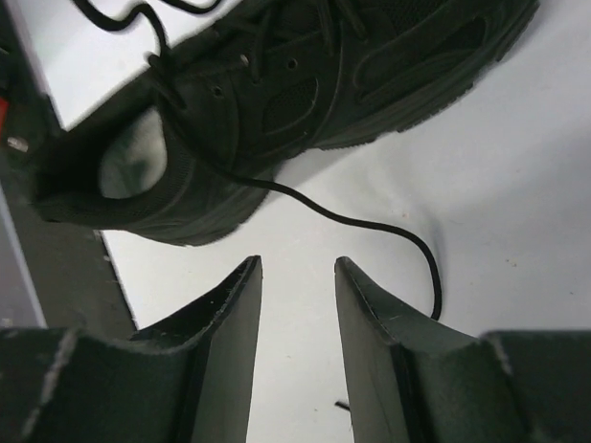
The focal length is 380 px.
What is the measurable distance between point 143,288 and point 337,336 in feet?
0.581

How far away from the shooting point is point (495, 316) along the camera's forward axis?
0.198 m

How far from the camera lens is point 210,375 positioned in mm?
68

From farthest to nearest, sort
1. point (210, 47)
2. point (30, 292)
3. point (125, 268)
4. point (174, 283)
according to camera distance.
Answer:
point (30, 292) → point (125, 268) → point (174, 283) → point (210, 47)

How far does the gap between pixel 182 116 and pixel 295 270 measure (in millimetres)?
133

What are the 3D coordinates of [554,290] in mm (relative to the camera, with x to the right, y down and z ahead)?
(130, 35, 185)

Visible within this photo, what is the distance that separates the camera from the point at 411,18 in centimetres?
14.6

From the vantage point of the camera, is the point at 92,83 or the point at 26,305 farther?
the point at 26,305

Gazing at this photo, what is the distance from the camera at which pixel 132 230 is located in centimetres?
21.4

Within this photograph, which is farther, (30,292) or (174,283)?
(30,292)

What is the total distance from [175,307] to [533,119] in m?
0.276

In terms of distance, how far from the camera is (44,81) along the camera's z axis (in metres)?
0.369

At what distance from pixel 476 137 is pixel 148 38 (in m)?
0.260

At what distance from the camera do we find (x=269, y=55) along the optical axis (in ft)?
0.470

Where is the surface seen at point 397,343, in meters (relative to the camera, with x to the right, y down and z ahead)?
(0.018, 0.021, 0.064)

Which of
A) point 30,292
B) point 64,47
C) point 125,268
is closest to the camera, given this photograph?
point 125,268

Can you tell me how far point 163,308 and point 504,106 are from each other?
281 mm

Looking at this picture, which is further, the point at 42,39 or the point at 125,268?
the point at 42,39

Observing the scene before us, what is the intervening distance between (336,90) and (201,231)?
0.437 ft

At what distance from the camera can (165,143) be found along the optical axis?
16.6 cm

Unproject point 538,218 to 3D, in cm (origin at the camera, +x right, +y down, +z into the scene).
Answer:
(12.3, -0.1, 18.6)

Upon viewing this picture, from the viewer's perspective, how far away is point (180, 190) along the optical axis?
180 mm

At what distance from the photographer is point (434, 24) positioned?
148mm
